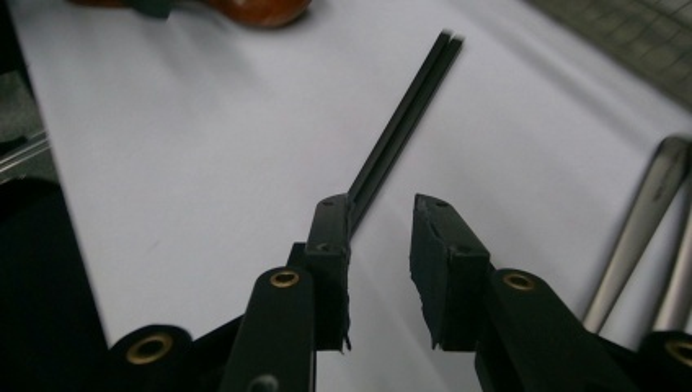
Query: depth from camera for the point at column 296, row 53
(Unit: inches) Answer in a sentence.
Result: The z-distance from the camera to the point at column 296, row 53 is 8.0 inches.
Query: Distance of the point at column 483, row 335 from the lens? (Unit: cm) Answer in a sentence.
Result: The distance from the camera to the point at column 483, row 335 is 7.3 centimeters.
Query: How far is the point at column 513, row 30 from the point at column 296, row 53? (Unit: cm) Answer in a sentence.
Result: The Euclidean distance from the point at column 513, row 30 to the point at column 296, row 53 measures 12.0 centimeters.
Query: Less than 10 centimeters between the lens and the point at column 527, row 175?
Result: No.
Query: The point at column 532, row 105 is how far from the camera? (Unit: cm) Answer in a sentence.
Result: Looking through the camera, the point at column 532, row 105 is about 17.0 centimeters away.
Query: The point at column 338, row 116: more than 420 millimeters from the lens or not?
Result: No.
